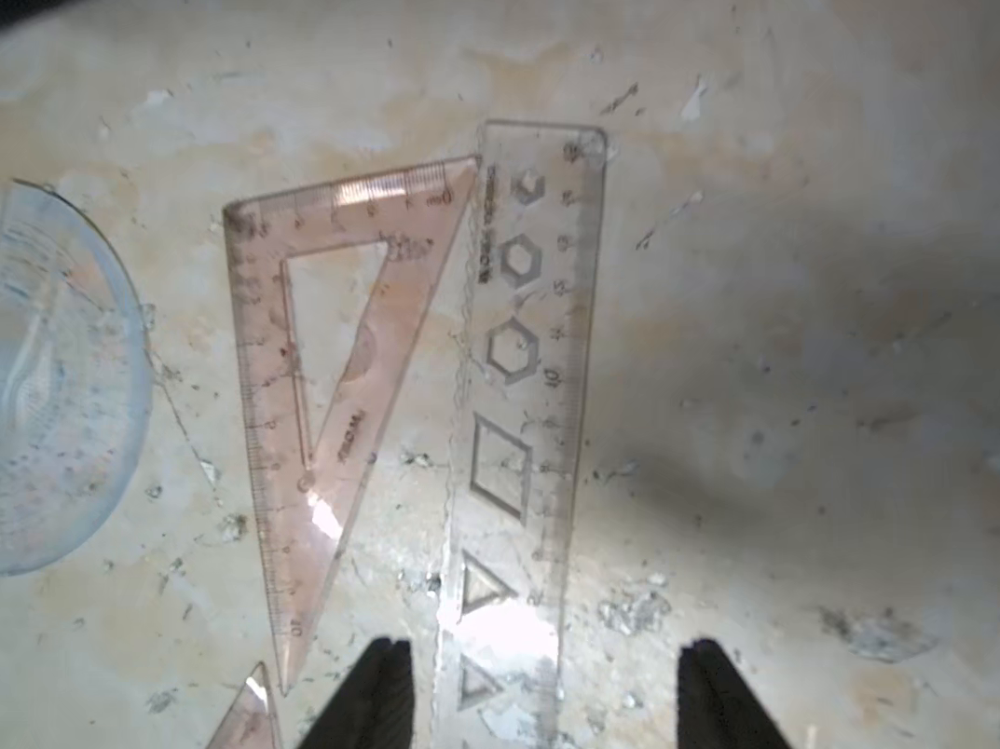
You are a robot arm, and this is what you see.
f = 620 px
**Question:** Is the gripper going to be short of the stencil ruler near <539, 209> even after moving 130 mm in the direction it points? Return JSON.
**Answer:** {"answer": false}

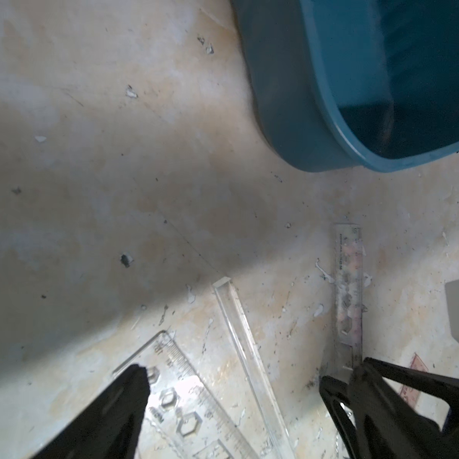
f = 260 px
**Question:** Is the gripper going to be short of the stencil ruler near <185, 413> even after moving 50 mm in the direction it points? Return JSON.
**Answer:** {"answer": false}

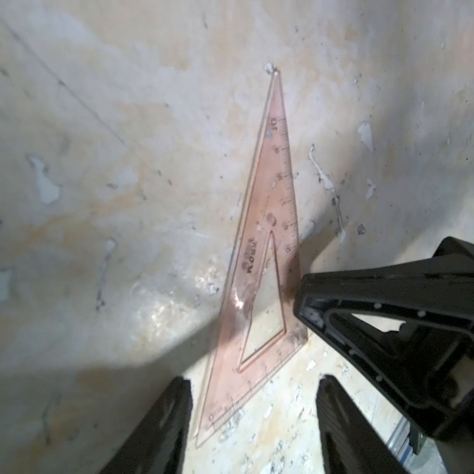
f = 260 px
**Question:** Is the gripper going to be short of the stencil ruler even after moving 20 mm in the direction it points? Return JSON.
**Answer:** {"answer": true}

